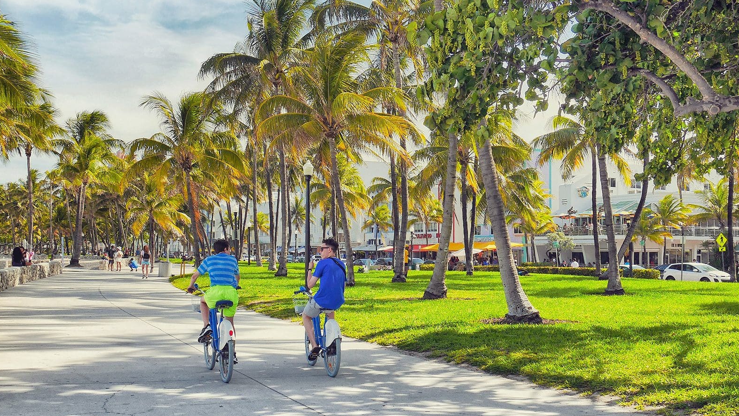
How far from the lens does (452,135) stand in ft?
57.6

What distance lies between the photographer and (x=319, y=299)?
7.72 m

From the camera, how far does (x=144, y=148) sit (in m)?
30.4

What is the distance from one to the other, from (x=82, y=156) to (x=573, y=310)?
35802mm

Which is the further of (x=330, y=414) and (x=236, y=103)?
(x=236, y=103)

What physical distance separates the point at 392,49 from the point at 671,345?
18.7 m

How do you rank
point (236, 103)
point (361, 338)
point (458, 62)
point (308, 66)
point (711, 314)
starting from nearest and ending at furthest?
point (458, 62), point (361, 338), point (711, 314), point (308, 66), point (236, 103)

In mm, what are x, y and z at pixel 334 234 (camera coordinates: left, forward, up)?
(1497, 28661, -1130)

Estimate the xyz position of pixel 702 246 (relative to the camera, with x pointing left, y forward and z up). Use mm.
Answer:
(-30397, 62572, -3505)

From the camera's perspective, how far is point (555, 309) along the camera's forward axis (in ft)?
52.9

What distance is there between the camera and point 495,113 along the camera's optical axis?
8.29 meters

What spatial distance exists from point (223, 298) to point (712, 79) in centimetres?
632

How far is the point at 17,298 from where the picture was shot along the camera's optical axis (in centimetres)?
1852

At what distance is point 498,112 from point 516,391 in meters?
3.27

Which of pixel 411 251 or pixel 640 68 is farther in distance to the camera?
pixel 411 251

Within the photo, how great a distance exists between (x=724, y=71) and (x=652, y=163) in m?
1.97

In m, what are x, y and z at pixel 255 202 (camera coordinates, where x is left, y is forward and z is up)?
(6.95, 40.72, 0.33)

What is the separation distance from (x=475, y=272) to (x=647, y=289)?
17.2 m

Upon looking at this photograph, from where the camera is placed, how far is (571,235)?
6566 cm

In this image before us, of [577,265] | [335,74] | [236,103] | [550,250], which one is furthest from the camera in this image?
[550,250]

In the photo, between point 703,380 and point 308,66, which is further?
point 308,66

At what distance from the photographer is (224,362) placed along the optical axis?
24.3 ft

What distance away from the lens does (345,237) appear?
24.2m
